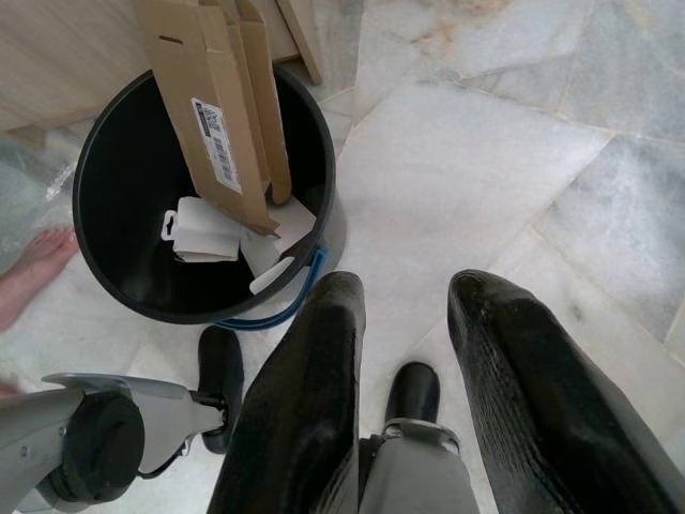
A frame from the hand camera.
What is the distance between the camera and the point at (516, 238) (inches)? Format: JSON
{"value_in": 25.1}
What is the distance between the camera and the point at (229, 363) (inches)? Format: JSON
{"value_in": 24.2}
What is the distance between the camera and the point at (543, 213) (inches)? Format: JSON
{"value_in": 24.9}
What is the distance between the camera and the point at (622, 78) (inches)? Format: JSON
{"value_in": 24.8}
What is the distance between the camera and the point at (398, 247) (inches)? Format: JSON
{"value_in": 26.0}
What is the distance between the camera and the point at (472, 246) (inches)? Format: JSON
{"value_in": 25.4}
